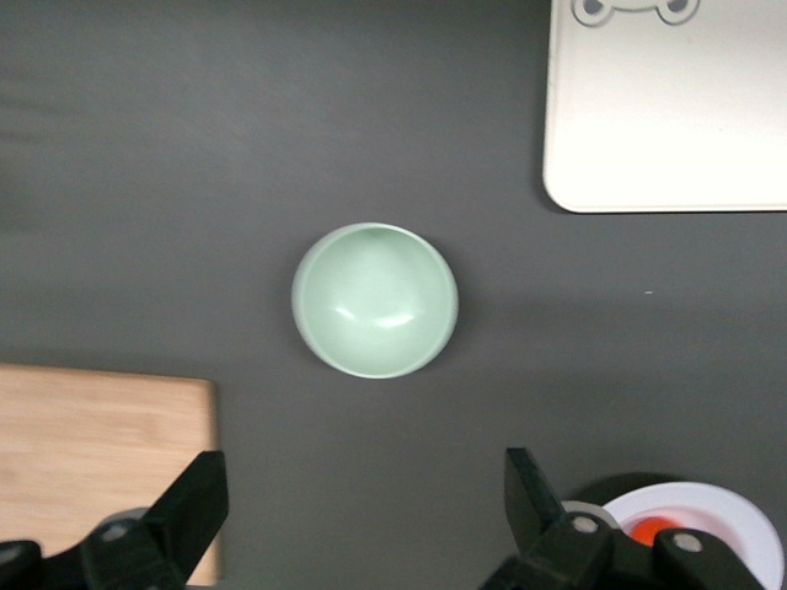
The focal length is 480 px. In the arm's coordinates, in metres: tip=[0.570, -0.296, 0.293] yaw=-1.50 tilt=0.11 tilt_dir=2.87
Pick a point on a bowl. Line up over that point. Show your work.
Bowl: pixel (375, 299)
Where the gripper would land: (397, 307)
Offset right in the image ≈ -0.022 m
Offset up in the image ≈ 0.008 m
Image right, in the arm's axes = (cos(yaw), sin(yaw)) = (cos(-1.50), sin(-1.50)) = (0.071, -0.997)
Image up, in the arm's axes = (-sin(yaw), cos(yaw)) = (0.997, 0.071)
Move = offset right · image right + offset up · image up = -0.022 · (0.071, -0.997) + 0.008 · (0.997, 0.071) = (0.006, 0.023) m
Goal = tip + move = (0.570, -0.296) + (0.006, 0.023) = (0.576, -0.273) m
Length of the move = √(0.006² + 0.023²) = 0.024 m
Lined up already (within 0.02 m)? 0.024 ≥ 0.02, so no
